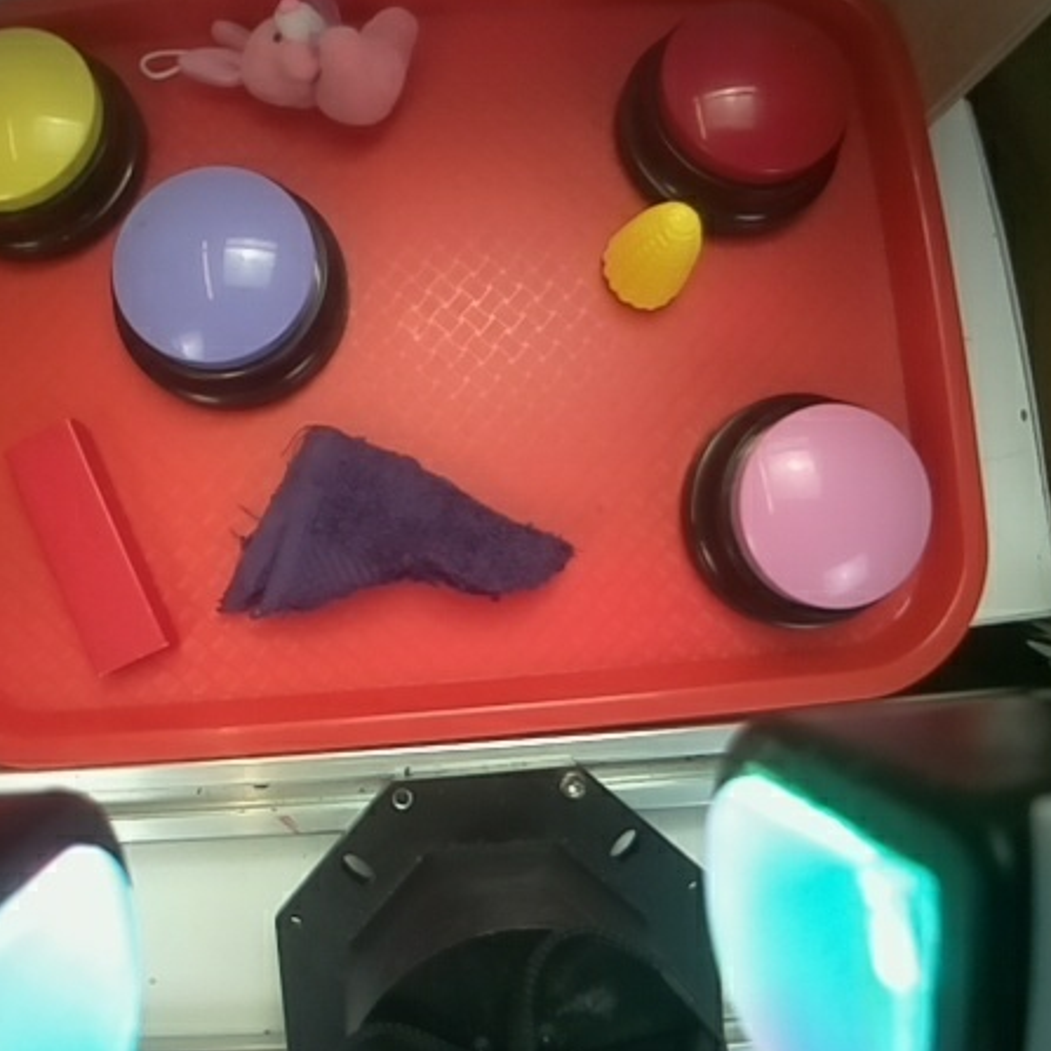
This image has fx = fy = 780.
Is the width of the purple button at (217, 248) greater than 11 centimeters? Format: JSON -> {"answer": false}
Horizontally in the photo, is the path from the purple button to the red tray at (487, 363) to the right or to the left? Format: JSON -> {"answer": "right"}
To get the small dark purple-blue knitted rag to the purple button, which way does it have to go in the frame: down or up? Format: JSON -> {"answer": "up"}
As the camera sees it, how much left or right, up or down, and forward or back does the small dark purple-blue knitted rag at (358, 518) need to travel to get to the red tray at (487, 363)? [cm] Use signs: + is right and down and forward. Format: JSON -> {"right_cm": 4.8, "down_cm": -6.1, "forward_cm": 1.9}
